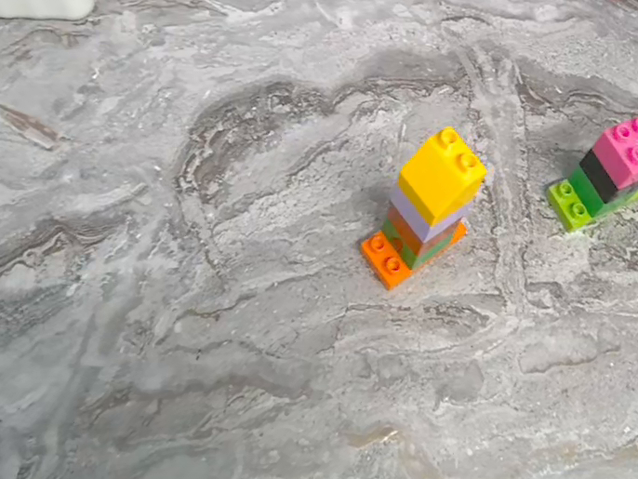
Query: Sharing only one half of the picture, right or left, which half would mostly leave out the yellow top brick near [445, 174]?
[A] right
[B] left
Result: [B] left
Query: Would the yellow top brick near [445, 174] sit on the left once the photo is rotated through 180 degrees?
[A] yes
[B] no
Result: [A] yes
